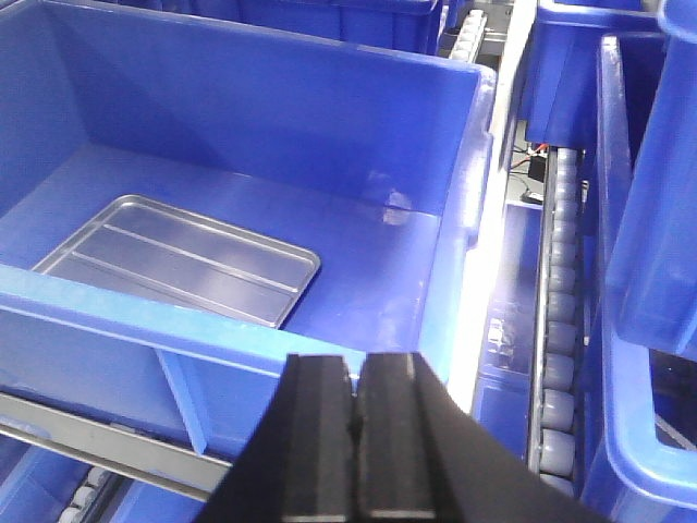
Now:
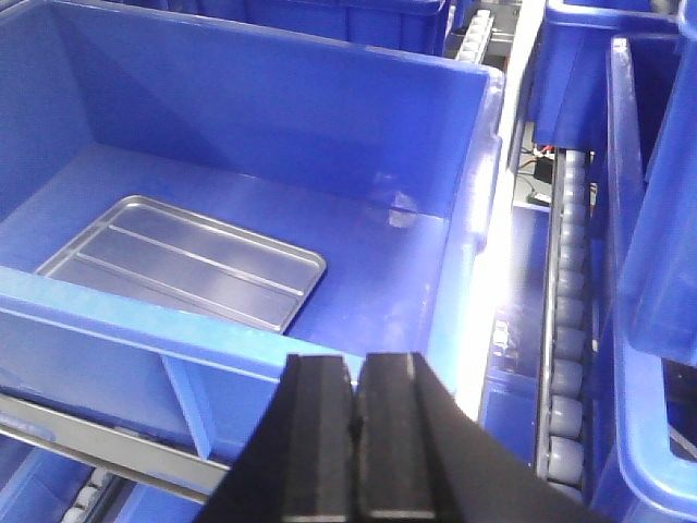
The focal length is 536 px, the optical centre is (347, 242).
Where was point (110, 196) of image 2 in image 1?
[105, 196]
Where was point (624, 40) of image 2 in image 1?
[614, 39]
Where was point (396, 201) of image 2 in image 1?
[390, 199]
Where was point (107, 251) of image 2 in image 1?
[102, 249]
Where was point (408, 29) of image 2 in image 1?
[401, 29]
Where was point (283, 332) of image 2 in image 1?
[278, 328]
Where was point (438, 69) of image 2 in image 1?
[431, 67]
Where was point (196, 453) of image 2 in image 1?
[191, 449]
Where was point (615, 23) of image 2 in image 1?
[606, 22]
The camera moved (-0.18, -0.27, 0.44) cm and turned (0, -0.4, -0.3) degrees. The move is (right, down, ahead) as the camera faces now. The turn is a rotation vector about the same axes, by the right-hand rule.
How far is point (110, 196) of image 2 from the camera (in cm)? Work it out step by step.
Same point in image 1: (105, 196)
Lens distortion: small
Corrected for the turn = (105, 196) rotated by (0, 0.4, 0.3) degrees = (110, 195)
Disparity in y = 195 − 196 = -1 px, too small to triangulate
Estimated depth ≈ 59.3 cm
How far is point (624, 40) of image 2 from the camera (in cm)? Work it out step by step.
Same point in image 1: (614, 39)
Lens distortion: small
Corrected for the turn = (614, 39) rotated by (0, 0.4, 0.3) degrees = (620, 40)
Disparity in x = 620 − 624 = -4 px, too small to triangulate
Estimated depth ≈ 52.3 cm
